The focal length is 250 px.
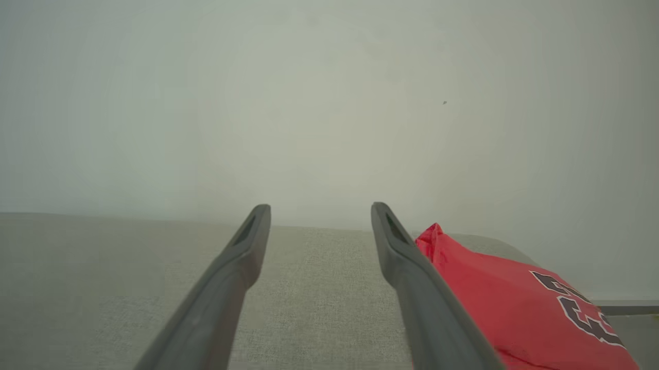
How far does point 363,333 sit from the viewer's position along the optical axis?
238 mm

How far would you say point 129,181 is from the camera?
1.827 ft

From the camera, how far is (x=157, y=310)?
9.81 inches

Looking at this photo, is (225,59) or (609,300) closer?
(225,59)

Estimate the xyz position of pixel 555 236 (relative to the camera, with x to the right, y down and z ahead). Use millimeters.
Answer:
(504, 74, 548)

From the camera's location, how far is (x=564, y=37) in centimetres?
41.4

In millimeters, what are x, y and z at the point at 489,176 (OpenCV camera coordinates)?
(324, -56, 509)

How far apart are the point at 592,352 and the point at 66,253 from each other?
0.599 meters

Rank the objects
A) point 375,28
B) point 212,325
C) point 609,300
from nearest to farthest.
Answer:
point 212,325
point 375,28
point 609,300

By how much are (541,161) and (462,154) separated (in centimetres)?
15.9

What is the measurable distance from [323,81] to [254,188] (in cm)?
26.0

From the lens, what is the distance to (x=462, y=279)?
0.857ft

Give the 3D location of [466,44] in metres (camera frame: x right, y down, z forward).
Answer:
(0.237, -0.277, 0.429)

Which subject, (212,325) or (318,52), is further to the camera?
(318,52)

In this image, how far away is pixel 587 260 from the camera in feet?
1.863

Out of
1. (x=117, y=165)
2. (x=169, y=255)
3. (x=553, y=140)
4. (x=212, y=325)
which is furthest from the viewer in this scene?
(x=117, y=165)

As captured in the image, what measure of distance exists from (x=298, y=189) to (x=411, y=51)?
33.4cm

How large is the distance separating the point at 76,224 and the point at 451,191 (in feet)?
2.255

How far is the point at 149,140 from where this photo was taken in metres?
0.519

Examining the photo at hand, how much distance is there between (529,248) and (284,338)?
59.8 centimetres

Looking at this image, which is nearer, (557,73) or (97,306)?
(97,306)

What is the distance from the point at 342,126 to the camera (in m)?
0.490

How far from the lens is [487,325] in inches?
8.46
